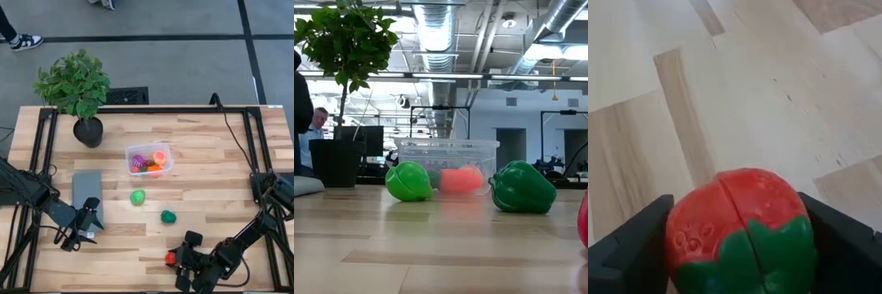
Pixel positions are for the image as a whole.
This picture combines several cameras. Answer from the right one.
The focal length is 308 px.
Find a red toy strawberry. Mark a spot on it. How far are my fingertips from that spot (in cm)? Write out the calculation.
Where the fingertips would meet: at (733, 204), depth ≈ 10.9 cm
Red toy strawberry: at (741, 240), depth ≈ 7.3 cm
Forward = object depth - fingertip depth = 7.3 - 10.9 = -3.6 cm
Right of the fingertips ≈ -0.1 cm
Down from the fingertips ≈ 0.3 cm
Total distance = sqrt(forward^2 + right^2 + down^2) = sqrt((-3.6)^2 + (-0.1)^2 + 0.3^2) = 3.6 cm
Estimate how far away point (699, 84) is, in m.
0.15
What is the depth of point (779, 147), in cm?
12.7
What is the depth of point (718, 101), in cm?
14.6
